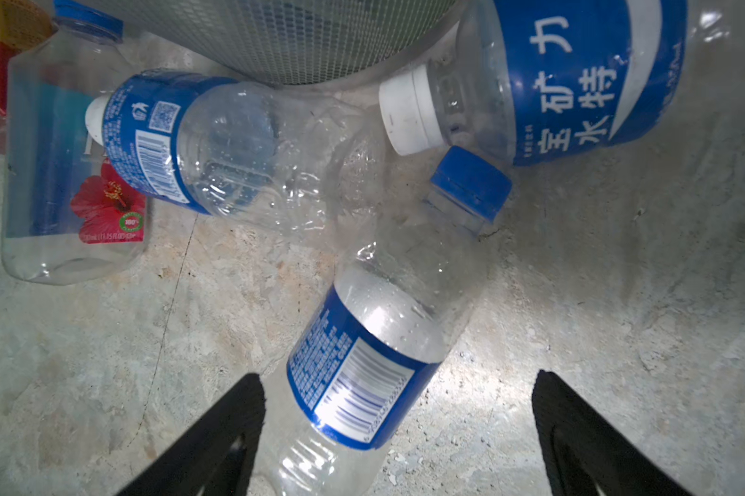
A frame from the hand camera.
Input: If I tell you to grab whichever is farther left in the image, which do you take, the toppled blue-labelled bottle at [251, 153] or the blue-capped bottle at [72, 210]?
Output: the blue-capped bottle
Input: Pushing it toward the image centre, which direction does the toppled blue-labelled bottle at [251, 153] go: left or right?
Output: right
